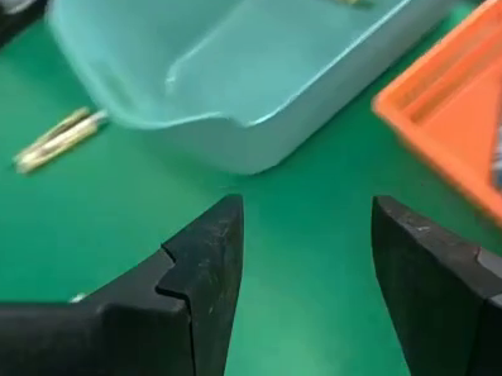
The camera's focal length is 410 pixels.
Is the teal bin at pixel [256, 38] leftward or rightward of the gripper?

Left, as far as I can tell.

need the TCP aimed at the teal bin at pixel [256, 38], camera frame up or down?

Up from the camera's view.

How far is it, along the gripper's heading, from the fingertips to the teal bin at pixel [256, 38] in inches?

The teal bin at pixel [256, 38]: 11.1 in.

